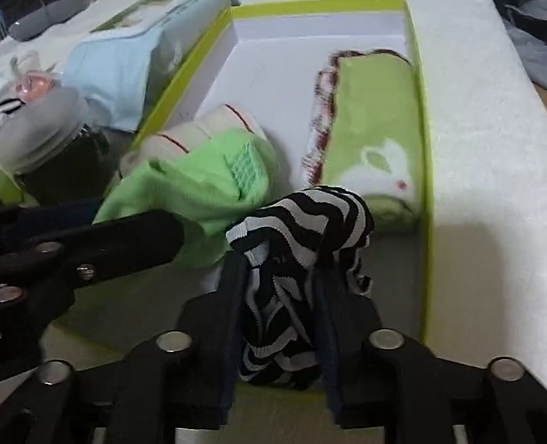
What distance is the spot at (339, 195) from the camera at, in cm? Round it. 12
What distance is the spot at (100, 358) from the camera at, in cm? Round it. 17
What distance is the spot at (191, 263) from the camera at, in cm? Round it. 16
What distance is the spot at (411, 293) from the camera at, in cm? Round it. 16
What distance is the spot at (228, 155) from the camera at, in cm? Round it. 17
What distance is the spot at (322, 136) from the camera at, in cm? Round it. 18
